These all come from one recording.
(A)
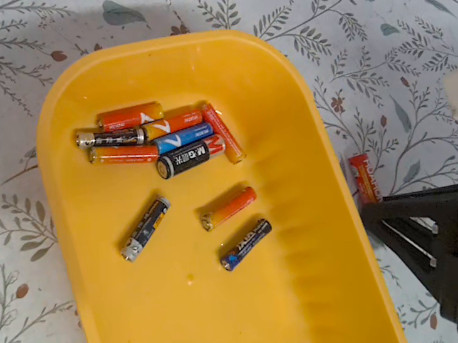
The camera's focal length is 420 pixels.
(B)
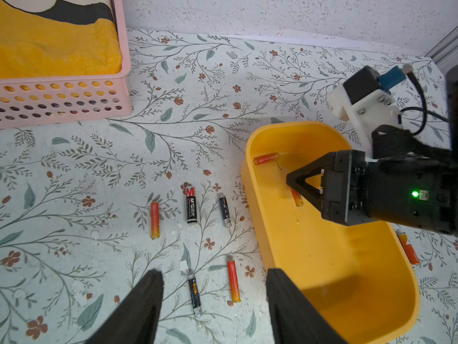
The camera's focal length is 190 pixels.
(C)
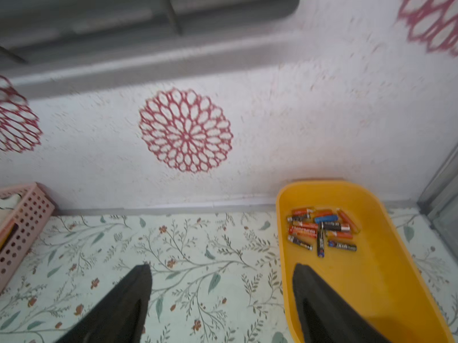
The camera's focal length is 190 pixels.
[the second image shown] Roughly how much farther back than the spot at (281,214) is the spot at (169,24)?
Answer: Roughly 115 mm.
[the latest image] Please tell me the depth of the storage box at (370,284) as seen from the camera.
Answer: Roughly 307 mm.
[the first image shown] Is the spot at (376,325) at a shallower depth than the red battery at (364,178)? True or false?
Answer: True
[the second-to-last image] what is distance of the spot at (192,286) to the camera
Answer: Its depth is about 226 mm.
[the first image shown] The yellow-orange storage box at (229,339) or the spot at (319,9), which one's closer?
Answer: It's the yellow-orange storage box at (229,339).
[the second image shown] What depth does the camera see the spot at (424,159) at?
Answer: The camera is 163 mm from the spot at (424,159).
